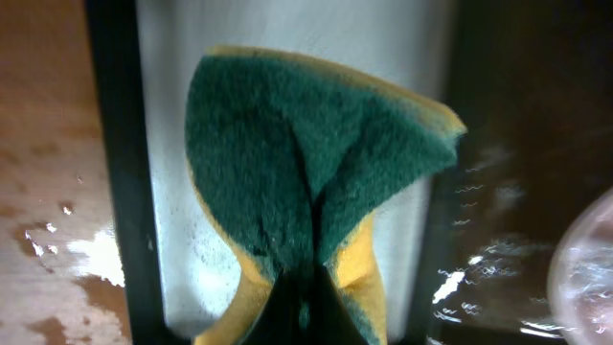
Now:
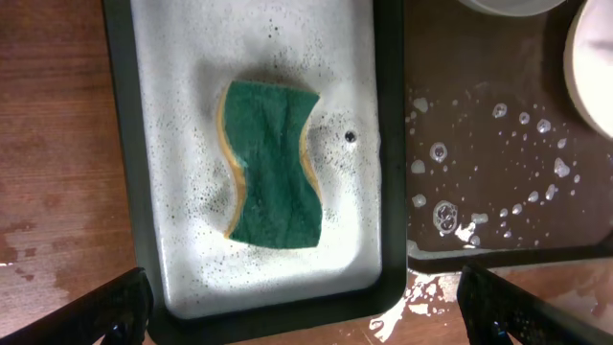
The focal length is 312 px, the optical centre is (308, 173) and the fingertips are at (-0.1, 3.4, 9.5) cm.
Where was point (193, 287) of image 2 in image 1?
[193, 314]
